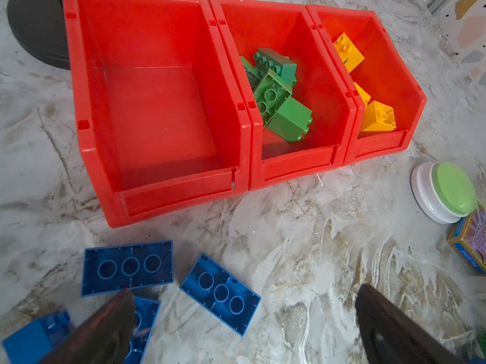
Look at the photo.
Fingertips to the iridescent square card near (476,240): how far? Use cm. approximately 38 centimetres
